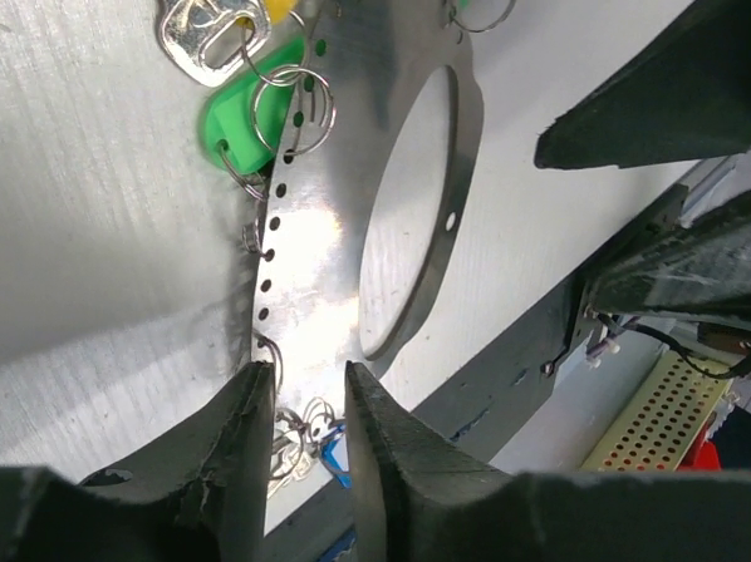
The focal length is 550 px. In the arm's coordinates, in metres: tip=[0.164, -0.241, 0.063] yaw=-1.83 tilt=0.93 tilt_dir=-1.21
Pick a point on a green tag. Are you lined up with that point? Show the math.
Green tag: at (226, 112)
Going straight down, the gripper lands at: (231, 335)
Offset right in the image ≈ -0.002 m
Offset up in the image ≈ 0.067 m
Image right, in the arm's axes = (cos(yaw), sin(yaw)) = (cos(-1.83), sin(-1.83)) = (-0.256, -0.967)
Image up, in the arm's axes = (-sin(yaw), cos(yaw)) = (0.967, -0.256)
Move = offset right × image right + offset up × image up = -0.002 × (-0.256, -0.967) + 0.067 × (0.967, -0.256) = (0.065, -0.015) m
New position = tip + move = (0.164, -0.241) + (0.065, -0.015) = (0.229, -0.256) m
Distance to move = √(0.065² + (-0.015)²) = 0.067 m
Lined up (within 0.02 m)? 0.067 ≥ 0.02, so no
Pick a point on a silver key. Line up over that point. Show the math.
Silver key: at (194, 30)
Going straight down, the gripper lands at: (231, 335)
Offset right in the image ≈ -0.011 m
Offset up in the image ≈ 0.085 m
Image right, in the arm's axes = (cos(yaw), sin(yaw)) = (cos(-1.83), sin(-1.83)) = (-0.256, -0.967)
Image up, in the arm's axes = (-sin(yaw), cos(yaw)) = (0.967, -0.256)
Move = offset right × image right + offset up × image up = -0.011 × (-0.256, -0.967) + 0.085 × (0.967, -0.256) = (0.085, -0.011) m
New position = tip + move = (0.164, -0.241) + (0.085, -0.011) = (0.249, -0.252) m
Distance to move = √(0.085² + (-0.011)²) = 0.086 m
Lined up already (within 0.02 m)? 0.086 ≥ 0.02, so no
